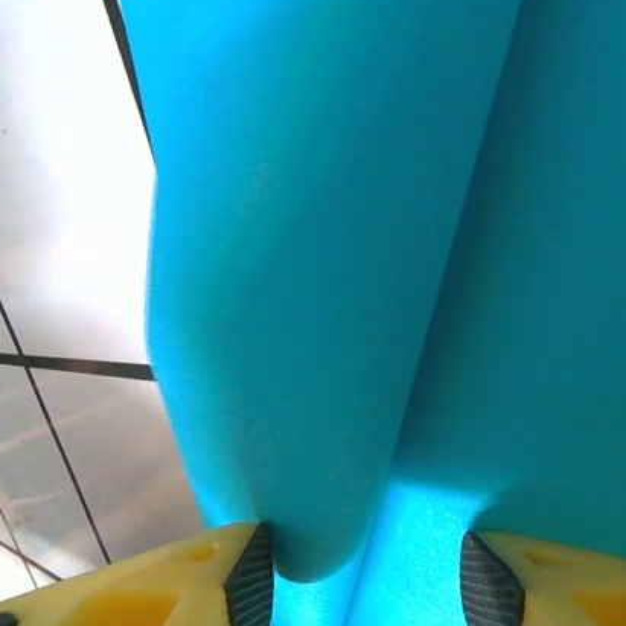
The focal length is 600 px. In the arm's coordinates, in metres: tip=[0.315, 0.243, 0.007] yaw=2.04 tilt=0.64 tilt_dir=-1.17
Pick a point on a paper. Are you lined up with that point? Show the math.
Paper: at (564, 259)
Going straight down, the gripper lands at: (396, 531)
Error right in the picture ≈ 0.022 m
Error up in the picture ≈ 0.050 m
Picture right, in the arm's axes = (cos(yaw), sin(yaw)) = (cos(2.04), sin(2.04)) = (-0.452, 0.892)
Picture up, in the arm's axes = (-sin(yaw), cos(yaw)) = (-0.892, -0.452)
Move = error right × picture right + error up × picture up = 0.022 × (-0.452, 0.892) + 0.050 × (-0.892, -0.452) = (-0.055, -0.003) m
New position = tip + move = (0.315, 0.243) + (-0.055, -0.003) = (0.260, 0.240) m
Distance to move = √((-0.055)² + (-0.003)²) = 0.055 m
Lined up (within 0.02 m)? 0.055 ≥ 0.02, so no
